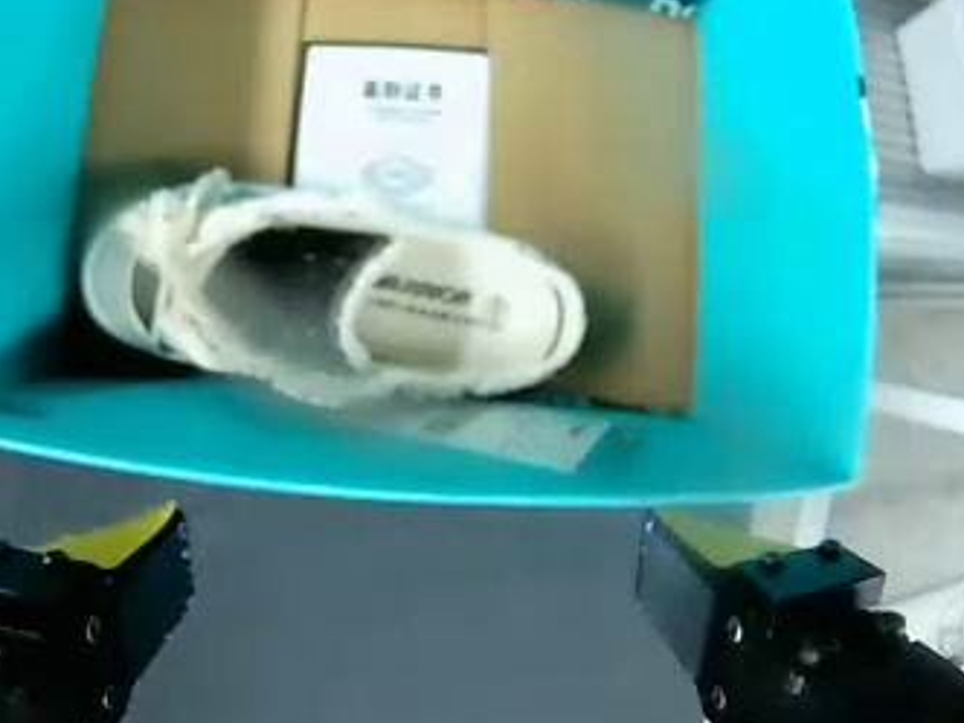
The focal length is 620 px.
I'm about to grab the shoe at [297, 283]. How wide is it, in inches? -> around 3.4 in
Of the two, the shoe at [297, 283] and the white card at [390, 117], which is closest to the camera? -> the shoe
